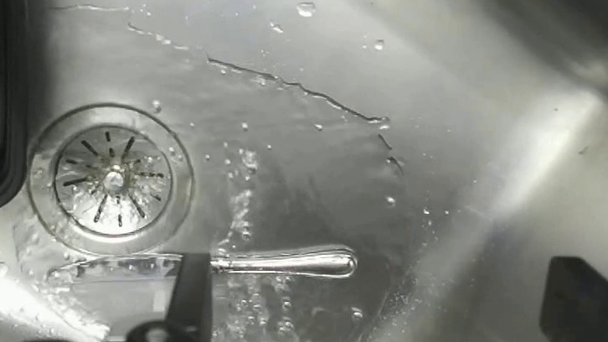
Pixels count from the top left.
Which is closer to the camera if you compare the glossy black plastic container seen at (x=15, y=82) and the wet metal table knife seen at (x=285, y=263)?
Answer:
That's the glossy black plastic container.
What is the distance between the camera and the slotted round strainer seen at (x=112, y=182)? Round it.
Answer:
Roughly 43 cm.
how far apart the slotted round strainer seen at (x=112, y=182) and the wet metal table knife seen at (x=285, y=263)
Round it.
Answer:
Best guess: 14 cm.
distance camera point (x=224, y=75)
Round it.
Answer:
Maybe 41 cm.
